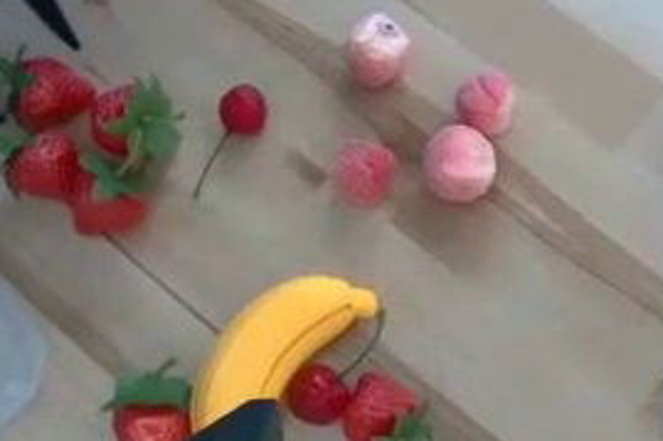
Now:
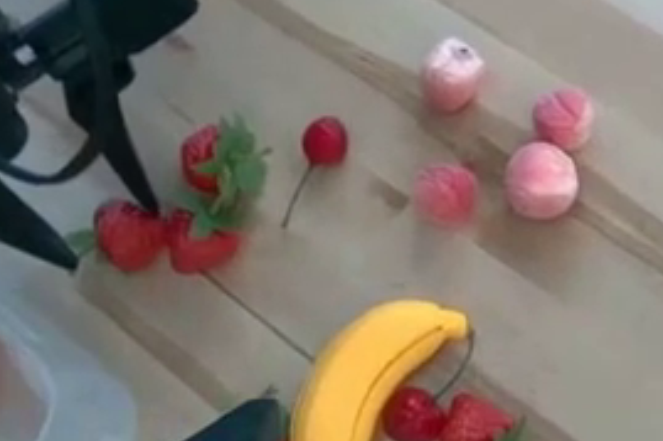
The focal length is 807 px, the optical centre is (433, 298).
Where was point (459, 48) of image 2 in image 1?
[385, 24]
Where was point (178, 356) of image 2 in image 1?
[77, 321]
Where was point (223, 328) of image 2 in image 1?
[124, 294]
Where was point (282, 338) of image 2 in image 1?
[187, 308]
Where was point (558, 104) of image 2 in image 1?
[480, 88]
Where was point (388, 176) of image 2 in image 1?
[306, 149]
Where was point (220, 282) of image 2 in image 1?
[124, 246]
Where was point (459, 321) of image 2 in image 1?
[369, 300]
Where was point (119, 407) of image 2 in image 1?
[11, 372]
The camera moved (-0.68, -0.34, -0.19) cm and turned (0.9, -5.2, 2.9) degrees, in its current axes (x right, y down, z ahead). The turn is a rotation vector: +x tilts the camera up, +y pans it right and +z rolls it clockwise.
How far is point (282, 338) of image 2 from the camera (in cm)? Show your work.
Match in image 1: (187, 308)
Lens distortion: small
Corrected for the turn = (187, 308) rotated by (-0.9, 5.2, -2.9) degrees = (266, 331)
Shift in x = 266 - 282 = -16 px
Pixels from centre = 266 - 433 = -167 px
Depth = (focal length * move right - pixels from centre * move ahead) / shift = (807 * (-0.68) - (-167) * (-0.19)) / (-16) = (-548.76 - 31.73) / (-16) = -580.49 / (-16) = 36.3 cm
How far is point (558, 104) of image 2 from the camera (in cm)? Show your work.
Match in image 1: (480, 88)
Lens distortion: small
Corrected for the turn = (480, 88) rotated by (-0.9, 5.2, -2.9) degrees = (543, 96)
Shift in x = 543 - 558 = -15 px
Pixels from centre = 543 - 433 = 110 px
Depth = (focal length * move right - pixels from centre * move ahead) / shift = (807 * (-0.68) - 110 * (-0.19)) / (-15) = (-548.76 - (-20.9)) / (-15) = -527.86 / (-15) = 35.2 cm
